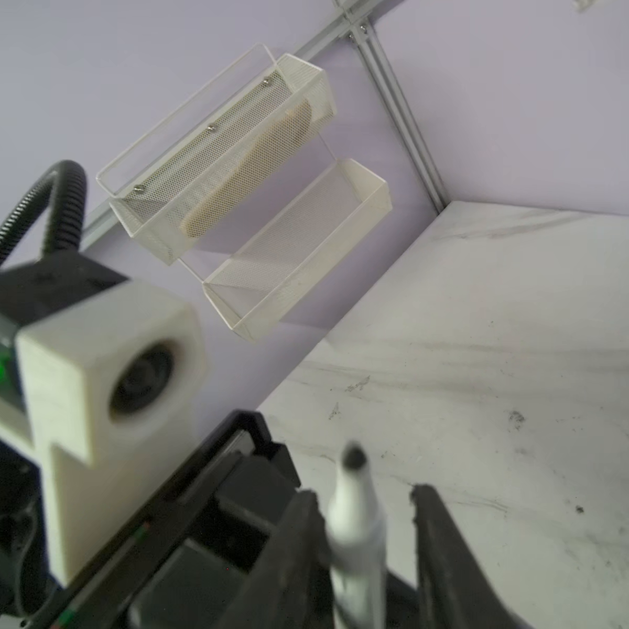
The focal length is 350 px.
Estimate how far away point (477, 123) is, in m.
0.585
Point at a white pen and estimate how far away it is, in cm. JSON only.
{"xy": [356, 518], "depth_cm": 6.8}
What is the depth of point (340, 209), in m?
0.662
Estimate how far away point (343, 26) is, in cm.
60.0
